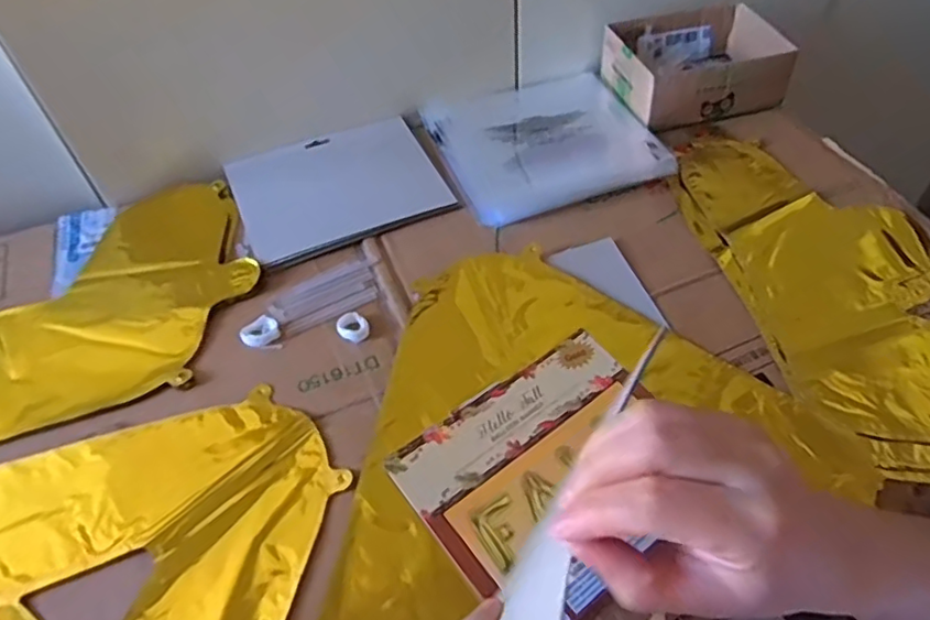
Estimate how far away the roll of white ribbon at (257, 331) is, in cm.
54.7
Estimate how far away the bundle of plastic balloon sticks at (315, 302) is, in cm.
58.1
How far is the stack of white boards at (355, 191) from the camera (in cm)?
66.2
